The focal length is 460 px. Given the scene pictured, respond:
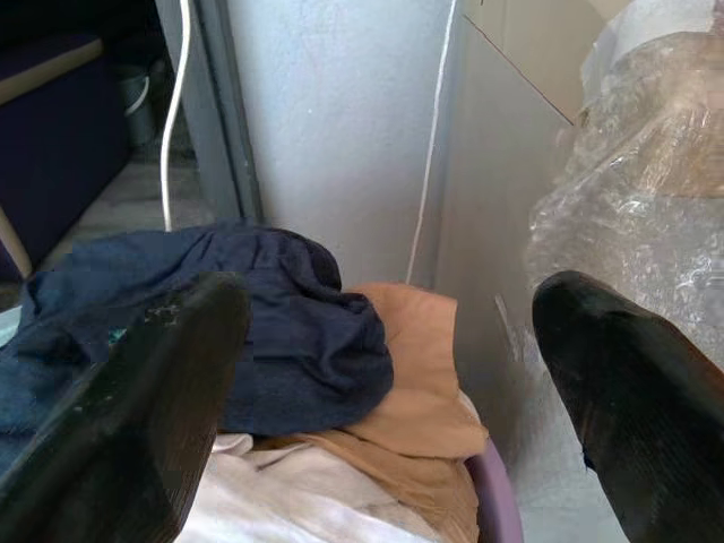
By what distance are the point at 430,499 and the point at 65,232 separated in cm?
114.5

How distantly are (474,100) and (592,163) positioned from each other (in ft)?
1.15

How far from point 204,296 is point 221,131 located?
2.157 ft

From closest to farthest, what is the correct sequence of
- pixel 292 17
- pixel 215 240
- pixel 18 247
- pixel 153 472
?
pixel 153 472, pixel 215 240, pixel 292 17, pixel 18 247

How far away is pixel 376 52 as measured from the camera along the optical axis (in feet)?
2.20

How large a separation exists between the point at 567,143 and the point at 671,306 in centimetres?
10.7

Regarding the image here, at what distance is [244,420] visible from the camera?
234 mm

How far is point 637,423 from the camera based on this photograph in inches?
2.69

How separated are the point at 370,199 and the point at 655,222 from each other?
1.944ft

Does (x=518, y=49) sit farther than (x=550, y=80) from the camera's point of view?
Yes

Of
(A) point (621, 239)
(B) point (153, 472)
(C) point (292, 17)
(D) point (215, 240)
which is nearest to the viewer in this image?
(B) point (153, 472)

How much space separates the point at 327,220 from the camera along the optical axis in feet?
2.70

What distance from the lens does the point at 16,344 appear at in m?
0.23

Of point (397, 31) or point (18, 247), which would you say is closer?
point (397, 31)

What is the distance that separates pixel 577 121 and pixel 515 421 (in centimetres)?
25.4

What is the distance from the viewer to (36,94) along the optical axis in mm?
927

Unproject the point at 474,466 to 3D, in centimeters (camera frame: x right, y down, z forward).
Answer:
(7.6, 13.8, 32.4)

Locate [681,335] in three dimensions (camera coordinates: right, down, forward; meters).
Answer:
(0.049, 0.010, 0.071)

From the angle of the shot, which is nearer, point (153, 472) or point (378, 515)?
point (153, 472)

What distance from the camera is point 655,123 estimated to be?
21.3 centimetres

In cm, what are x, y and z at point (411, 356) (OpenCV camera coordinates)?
(3.2, 6.1, 32.5)

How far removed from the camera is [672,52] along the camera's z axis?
21.3cm

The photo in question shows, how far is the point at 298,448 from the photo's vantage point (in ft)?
0.78
